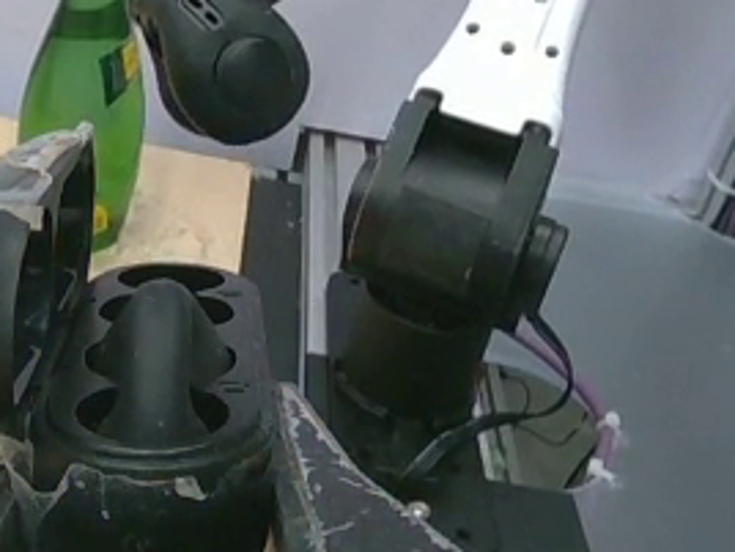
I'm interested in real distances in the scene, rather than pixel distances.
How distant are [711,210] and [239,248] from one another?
0.353 metres

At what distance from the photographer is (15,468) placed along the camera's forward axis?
0.104m

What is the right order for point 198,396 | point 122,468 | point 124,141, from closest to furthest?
point 122,468 < point 198,396 < point 124,141

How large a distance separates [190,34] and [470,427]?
0.410 metres

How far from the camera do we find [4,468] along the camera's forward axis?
0.344ft

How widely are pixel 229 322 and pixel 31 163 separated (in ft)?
0.105

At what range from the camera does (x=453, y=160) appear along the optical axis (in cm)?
44.2

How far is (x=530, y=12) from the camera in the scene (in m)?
0.457

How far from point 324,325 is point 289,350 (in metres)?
0.025

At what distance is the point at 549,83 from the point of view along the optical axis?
44.8 centimetres

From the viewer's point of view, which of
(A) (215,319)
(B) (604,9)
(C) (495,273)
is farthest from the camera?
(B) (604,9)

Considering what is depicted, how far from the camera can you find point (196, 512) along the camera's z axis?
9.8cm

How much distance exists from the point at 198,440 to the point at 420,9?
0.659 meters

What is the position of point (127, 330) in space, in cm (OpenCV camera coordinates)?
(-2.7, 0.6, 11.9)

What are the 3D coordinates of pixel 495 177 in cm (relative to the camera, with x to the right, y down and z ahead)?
(5.0, -4.0, 43.9)

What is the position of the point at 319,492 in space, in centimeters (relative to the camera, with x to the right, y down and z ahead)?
(-0.5, 2.1, 10.3)

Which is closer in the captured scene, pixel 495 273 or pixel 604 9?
pixel 495 273

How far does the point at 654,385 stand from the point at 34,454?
1.730 feet

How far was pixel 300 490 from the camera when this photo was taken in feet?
0.340

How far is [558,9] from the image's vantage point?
457 millimetres

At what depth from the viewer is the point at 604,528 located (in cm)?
49.4

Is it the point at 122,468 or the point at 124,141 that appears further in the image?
the point at 124,141

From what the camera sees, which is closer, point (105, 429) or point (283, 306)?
point (105, 429)
